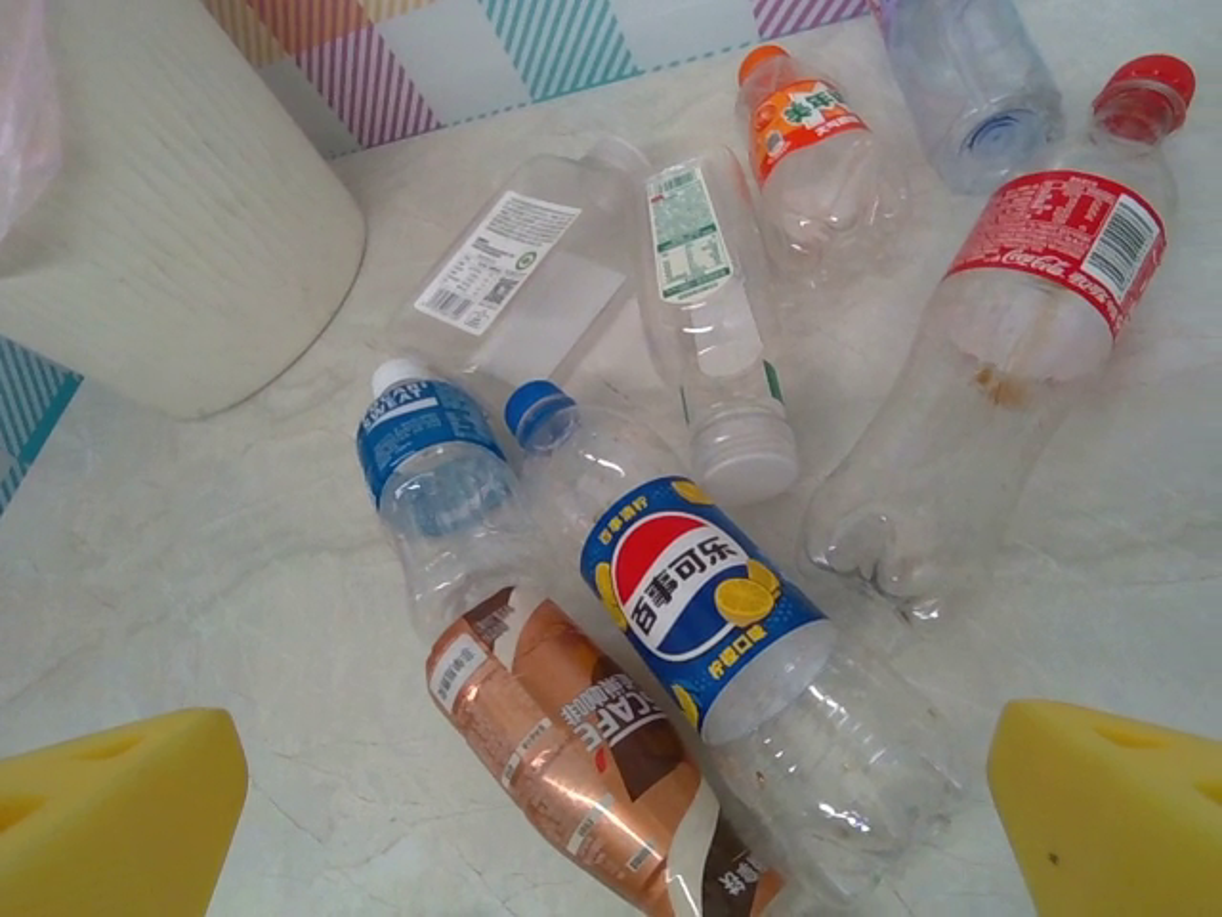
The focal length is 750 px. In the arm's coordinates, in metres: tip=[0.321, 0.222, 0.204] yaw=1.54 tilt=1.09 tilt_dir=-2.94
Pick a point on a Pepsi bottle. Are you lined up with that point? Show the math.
Pepsi bottle: pixel (697, 602)
Where the gripper would land if lowered vertically: (822, 855)
Offset right in the image ≈ -0.025 m
Offset up in the image ≈ 0.072 m
Image right, in the arm's axes = (cos(yaw), sin(yaw)) = (cos(1.54), sin(1.54)) = (0.031, 1.000)
Image up, in the arm's axes = (-sin(yaw), cos(yaw)) = (-1.000, 0.031)
Move = offset right · image right + offset up · image up = -0.025 · (0.031, 1.000) + 0.072 · (-1.000, 0.031) = (-0.073, -0.023) m
Target = tip + move = (0.321, 0.222) + (-0.073, -0.023) = (0.248, 0.199) m
Length of the move = √((-0.073)² + (-0.023)²) = 0.077 m
Lined up (within 0.02 m)? 0.077 ≥ 0.02, so no
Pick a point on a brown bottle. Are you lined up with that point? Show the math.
Brown bottle: pixel (573, 755)
Where the gripper would land if lowered vertically: (822, 855)
Offset right in the image ≈ -0.072 m
Offset up in the image ≈ 0.031 m
Image right, in the arm's axes = (cos(yaw), sin(yaw)) = (cos(1.54), sin(1.54)) = (0.031, 1.000)
Image up, in the arm's axes = (-sin(yaw), cos(yaw)) = (-1.000, 0.031)
Move = offset right · image right + offset up · image up = -0.072 · (0.031, 1.000) + 0.031 · (-1.000, 0.031) = (-0.033, -0.071) m
Target = tip + move = (0.321, 0.222) + (-0.033, -0.071) = (0.288, 0.151) m
Length of the move = √((-0.033)² + (-0.071)²) = 0.078 m
Lined up (within 0.02 m)? 0.078 ≥ 0.02, so no
